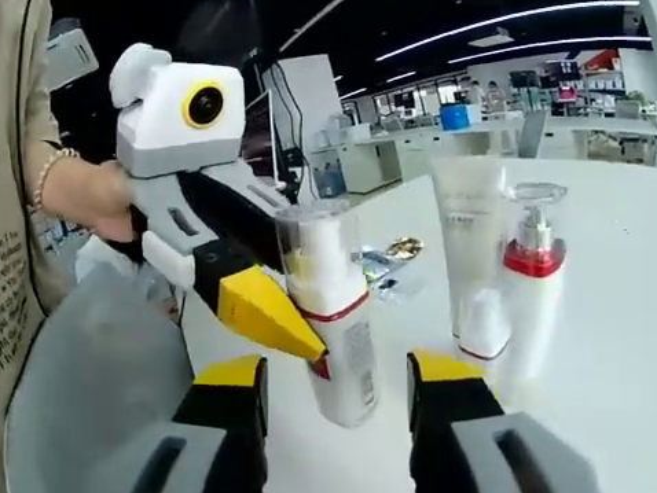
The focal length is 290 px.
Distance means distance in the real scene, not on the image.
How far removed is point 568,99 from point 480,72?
198.5 cm

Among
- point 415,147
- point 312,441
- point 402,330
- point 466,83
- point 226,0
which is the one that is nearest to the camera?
point 312,441

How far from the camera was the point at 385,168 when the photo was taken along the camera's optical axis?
3.88 m

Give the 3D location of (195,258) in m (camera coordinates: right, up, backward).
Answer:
(-0.058, -0.006, -0.116)

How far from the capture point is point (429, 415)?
2.77 inches

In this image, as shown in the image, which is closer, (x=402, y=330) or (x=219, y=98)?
(x=219, y=98)

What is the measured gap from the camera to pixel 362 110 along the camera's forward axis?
5386mm

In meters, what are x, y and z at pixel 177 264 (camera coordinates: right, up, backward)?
(-0.066, -0.009, -0.116)

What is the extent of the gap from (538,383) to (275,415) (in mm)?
239

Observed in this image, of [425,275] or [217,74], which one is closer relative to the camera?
[217,74]

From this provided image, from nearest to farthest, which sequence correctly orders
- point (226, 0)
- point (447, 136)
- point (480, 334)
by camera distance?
point (480, 334) < point (226, 0) < point (447, 136)

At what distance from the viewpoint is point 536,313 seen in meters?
0.15

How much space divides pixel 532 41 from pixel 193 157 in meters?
6.13

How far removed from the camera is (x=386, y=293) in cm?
38.7

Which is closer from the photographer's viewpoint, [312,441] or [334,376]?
[334,376]

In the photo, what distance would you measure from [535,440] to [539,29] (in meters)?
6.02

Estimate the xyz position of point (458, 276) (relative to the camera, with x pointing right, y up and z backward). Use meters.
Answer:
(0.097, -0.024, -0.202)

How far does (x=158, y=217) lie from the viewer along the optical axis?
4.84 inches

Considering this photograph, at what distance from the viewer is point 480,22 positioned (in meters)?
3.14

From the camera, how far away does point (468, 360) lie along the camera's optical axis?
0.515 ft

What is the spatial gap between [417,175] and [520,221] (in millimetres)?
3020

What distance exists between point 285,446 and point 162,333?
0.932 ft

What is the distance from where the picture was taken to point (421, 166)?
9.340 feet
